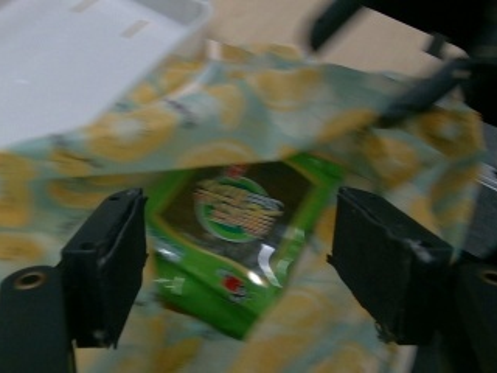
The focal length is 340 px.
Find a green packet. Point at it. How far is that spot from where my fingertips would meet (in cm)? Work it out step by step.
Where the fingertips would meet: pixel (243, 209), depth: about 11.4 cm
Green packet: pixel (233, 213), depth: about 23.5 cm
Forward = object depth - fingertip depth = 23.5 - 11.4 = 12.1 cm
Right of the fingertips: about 0.4 cm
Down from the fingertips: about 1.1 cm
Distance = sqrt(forward^2 + right^2 + down^2) = sqrt(12.1^2 + 0.4^2 + 1.1^2) = 12.2 cm
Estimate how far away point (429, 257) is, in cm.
6.5
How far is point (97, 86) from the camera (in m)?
0.301
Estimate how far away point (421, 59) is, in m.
0.383
